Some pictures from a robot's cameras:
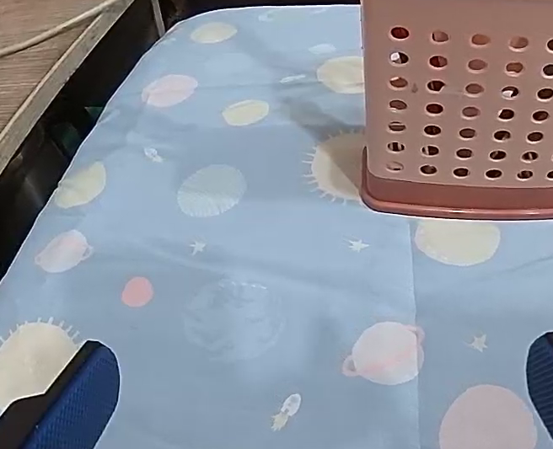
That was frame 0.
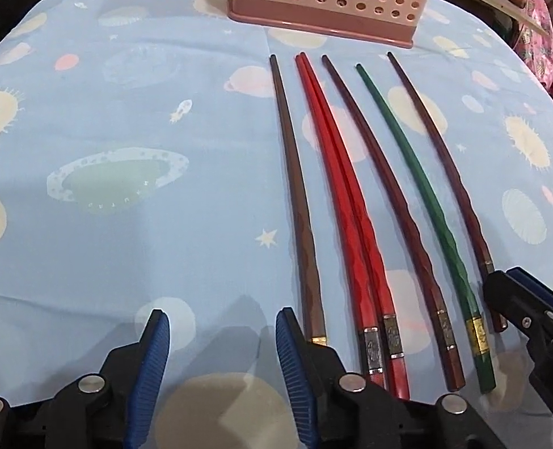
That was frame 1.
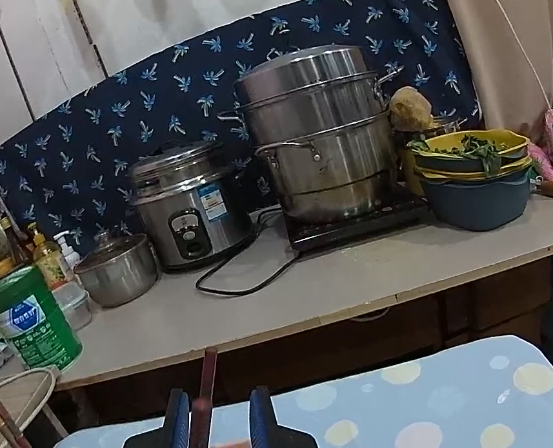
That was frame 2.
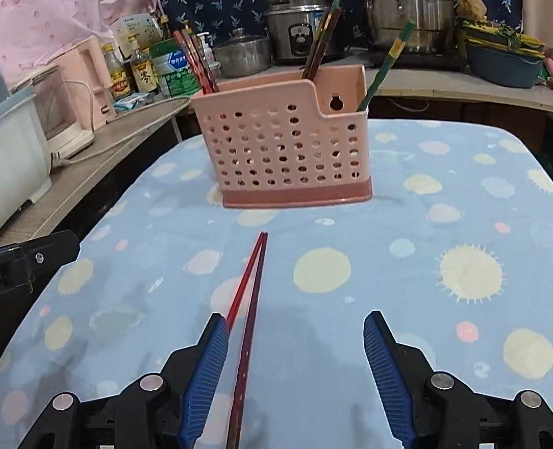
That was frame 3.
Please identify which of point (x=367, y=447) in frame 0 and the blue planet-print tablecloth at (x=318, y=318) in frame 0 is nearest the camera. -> Point (x=367, y=447) in frame 0.
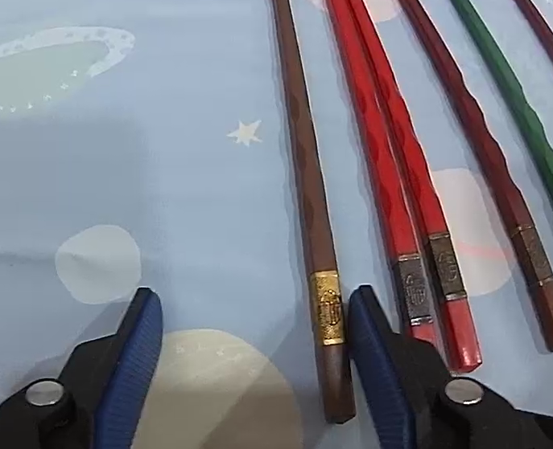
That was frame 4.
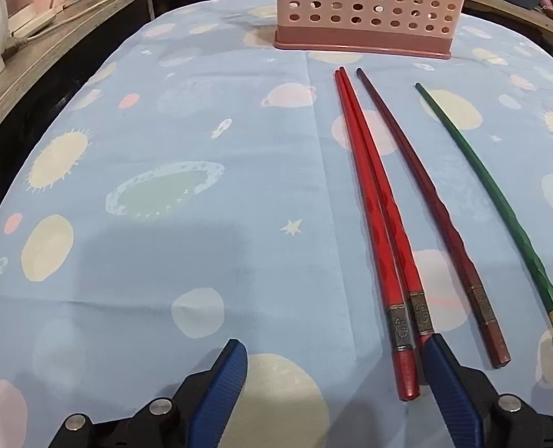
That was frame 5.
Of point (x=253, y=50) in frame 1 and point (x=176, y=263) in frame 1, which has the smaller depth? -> Point (x=176, y=263) in frame 1.
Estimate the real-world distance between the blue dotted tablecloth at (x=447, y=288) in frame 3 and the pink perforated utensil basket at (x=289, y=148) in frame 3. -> Roughly 0.208 m.
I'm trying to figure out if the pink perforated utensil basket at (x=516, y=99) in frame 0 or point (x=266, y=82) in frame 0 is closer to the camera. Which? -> The pink perforated utensil basket at (x=516, y=99) in frame 0.
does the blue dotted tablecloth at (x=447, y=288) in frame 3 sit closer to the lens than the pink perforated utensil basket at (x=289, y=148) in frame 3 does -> Yes.
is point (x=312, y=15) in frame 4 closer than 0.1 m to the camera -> No.
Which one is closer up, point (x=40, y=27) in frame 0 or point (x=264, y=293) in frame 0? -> Point (x=264, y=293) in frame 0.
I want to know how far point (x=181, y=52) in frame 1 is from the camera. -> Roughly 0.226 m.
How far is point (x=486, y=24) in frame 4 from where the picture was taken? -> Roughly 0.182 m.
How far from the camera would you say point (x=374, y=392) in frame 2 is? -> Roughly 0.413 m.
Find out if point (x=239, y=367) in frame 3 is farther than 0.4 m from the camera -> No.
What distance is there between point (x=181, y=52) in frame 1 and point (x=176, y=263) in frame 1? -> Roughly 0.166 m.
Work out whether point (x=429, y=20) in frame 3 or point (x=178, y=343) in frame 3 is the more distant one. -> Point (x=429, y=20) in frame 3.
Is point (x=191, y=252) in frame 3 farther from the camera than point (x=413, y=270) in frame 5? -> Yes.
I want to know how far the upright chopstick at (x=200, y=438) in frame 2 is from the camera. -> Roughly 0.202 m.
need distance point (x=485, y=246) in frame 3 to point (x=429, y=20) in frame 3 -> Roughly 0.712 m.
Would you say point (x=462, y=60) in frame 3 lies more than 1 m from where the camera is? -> No.
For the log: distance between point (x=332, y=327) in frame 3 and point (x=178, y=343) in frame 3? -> Roughly 0.131 m.
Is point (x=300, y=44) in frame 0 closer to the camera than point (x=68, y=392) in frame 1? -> No.
